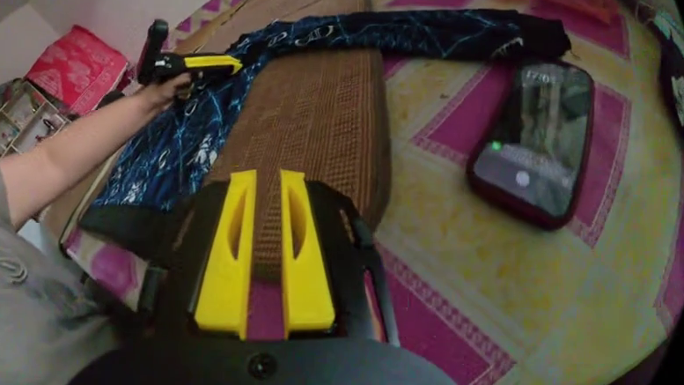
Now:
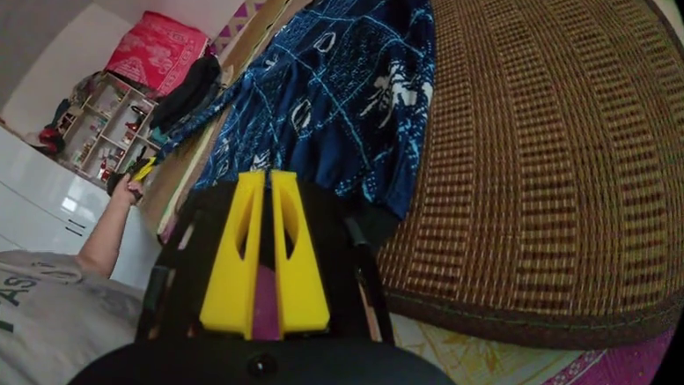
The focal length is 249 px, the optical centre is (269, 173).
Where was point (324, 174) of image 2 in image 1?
[160, 198]
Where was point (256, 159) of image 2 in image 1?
[133, 186]
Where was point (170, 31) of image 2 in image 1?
[94, 49]
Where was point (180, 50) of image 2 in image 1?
[100, 70]
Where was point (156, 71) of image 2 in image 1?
[72, 88]
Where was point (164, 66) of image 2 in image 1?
[81, 84]
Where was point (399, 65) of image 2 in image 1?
[209, 138]
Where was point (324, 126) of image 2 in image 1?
[170, 169]
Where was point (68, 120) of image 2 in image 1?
out of view
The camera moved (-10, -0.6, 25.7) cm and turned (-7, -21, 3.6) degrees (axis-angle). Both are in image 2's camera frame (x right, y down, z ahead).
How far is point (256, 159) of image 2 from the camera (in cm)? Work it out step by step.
Same point in image 1: (133, 186)
Lens distortion: too large to triangulate
Estimated depth ≈ 47.3 cm
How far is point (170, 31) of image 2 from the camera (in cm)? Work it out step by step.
Same point in image 1: (94, 49)
Lens distortion: too large to triangulate
Estimated depth ≈ 291.6 cm
